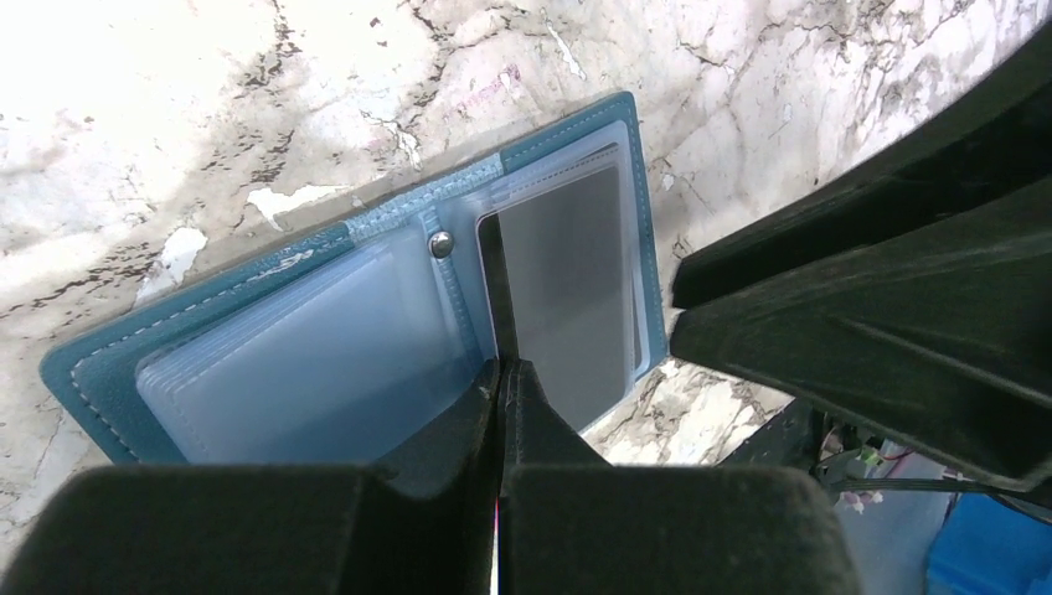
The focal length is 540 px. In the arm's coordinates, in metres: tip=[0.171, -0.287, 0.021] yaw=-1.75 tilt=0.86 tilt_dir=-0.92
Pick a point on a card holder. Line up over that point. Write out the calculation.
Card holder: pixel (300, 358)
Going straight down, the gripper lands at: (478, 357)
Gap right in the image: about -0.052 m
Gap up in the image: about 0.015 m
Image right, in the arm's axes = (cos(yaw), sin(yaw)) = (cos(-1.75), sin(-1.75)) = (-0.178, -0.984)
Image up, in the arm's axes = (-sin(yaw), cos(yaw)) = (0.984, -0.178)
Move = gap right * image right + gap up * image up = -0.052 * (-0.178, -0.984) + 0.015 * (0.984, -0.178) = (0.024, 0.048) m
New position = tip + move = (0.171, -0.287) + (0.024, 0.048) = (0.195, -0.239) m
Length of the move = sqrt(0.024^2 + 0.048^2) = 0.054 m
Lined up before moving (within 0.02 m)? 0.054 >= 0.02, so no
